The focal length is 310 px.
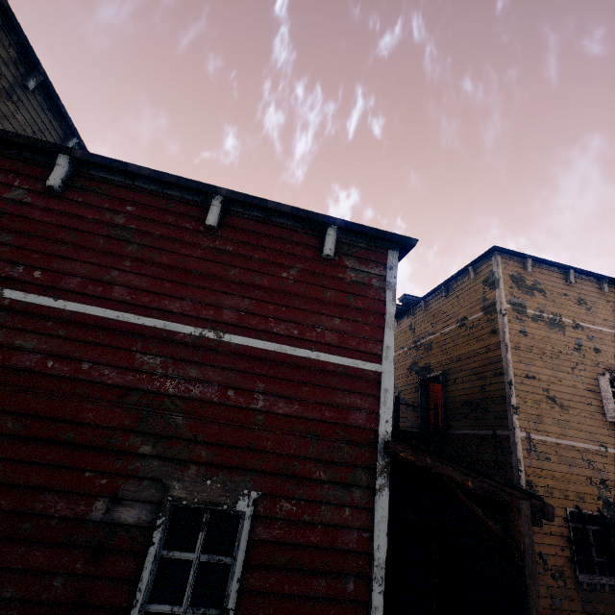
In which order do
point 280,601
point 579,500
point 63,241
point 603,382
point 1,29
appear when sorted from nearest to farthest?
point 280,601
point 63,241
point 1,29
point 579,500
point 603,382

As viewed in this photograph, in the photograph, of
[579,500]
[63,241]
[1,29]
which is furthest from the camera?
[579,500]

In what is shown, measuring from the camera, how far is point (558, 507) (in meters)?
8.17

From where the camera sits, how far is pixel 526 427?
28.9 ft

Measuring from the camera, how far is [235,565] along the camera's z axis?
3.15 meters

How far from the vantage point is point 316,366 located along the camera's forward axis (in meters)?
4.10

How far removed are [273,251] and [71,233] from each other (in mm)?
2677

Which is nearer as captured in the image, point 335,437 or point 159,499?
point 159,499

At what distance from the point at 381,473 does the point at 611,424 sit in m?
10.3

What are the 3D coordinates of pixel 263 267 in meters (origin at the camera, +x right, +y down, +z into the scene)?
(-0.63, -0.58, 4.46)

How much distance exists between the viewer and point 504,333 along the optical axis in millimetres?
9805

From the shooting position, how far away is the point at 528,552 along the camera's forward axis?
366 centimetres

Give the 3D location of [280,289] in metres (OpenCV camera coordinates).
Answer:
(-0.39, -0.25, 4.38)

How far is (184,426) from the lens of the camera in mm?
3529

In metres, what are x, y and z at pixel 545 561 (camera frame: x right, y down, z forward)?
(5.88, 6.28, 7.60)

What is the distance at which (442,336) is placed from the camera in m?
13.1

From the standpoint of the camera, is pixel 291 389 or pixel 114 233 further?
pixel 114 233

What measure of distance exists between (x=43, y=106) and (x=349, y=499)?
37.1 feet

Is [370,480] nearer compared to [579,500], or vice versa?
[370,480]

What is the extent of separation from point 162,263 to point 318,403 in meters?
2.79

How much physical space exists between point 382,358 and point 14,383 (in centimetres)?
436

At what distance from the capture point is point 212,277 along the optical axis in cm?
427

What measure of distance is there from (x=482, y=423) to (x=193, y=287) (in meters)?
10.0
